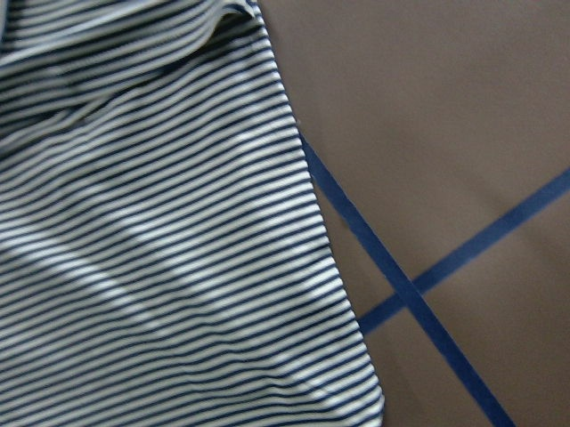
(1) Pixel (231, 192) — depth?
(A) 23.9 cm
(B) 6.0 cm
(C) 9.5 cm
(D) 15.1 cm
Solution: (A) 23.9 cm
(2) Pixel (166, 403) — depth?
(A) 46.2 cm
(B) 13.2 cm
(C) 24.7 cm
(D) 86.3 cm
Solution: (C) 24.7 cm
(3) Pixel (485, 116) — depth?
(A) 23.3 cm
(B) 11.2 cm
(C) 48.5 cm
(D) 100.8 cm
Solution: (A) 23.3 cm
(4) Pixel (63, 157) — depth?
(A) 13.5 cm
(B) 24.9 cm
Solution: (B) 24.9 cm
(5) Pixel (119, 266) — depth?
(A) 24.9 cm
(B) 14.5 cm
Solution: (A) 24.9 cm
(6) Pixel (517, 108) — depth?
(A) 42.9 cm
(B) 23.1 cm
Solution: (B) 23.1 cm
